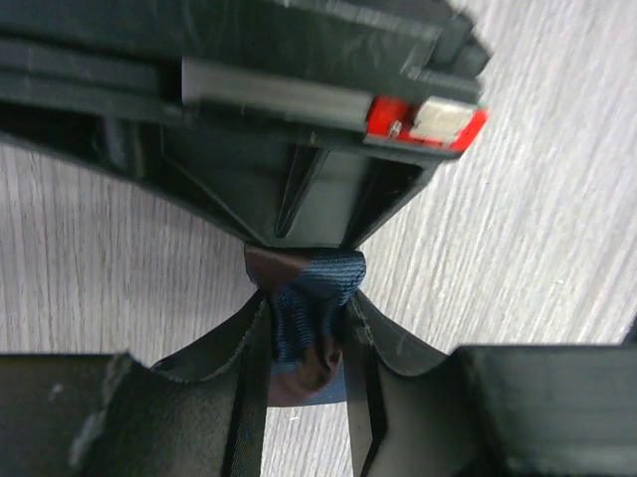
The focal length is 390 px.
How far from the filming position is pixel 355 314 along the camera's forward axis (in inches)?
4.24

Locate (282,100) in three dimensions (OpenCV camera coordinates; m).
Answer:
(-0.006, -0.022, 0.060)

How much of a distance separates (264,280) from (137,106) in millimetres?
73

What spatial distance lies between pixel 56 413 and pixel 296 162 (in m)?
0.070

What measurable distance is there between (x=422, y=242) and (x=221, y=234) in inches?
3.22

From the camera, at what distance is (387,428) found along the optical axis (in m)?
0.063

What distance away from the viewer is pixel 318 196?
0.101 metres

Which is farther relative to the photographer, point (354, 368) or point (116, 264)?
point (116, 264)

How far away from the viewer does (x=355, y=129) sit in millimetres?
66

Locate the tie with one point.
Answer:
[317, 293]

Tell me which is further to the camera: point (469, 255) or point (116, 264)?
point (469, 255)

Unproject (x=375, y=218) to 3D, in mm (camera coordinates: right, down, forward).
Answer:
(14, -6, 100)

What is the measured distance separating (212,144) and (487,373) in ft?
0.239

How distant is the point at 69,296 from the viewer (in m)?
0.143

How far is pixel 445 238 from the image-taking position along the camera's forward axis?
0.165m

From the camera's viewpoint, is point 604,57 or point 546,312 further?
point 546,312

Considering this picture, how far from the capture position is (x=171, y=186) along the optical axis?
8.9 cm

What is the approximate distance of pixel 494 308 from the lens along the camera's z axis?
18.5 cm
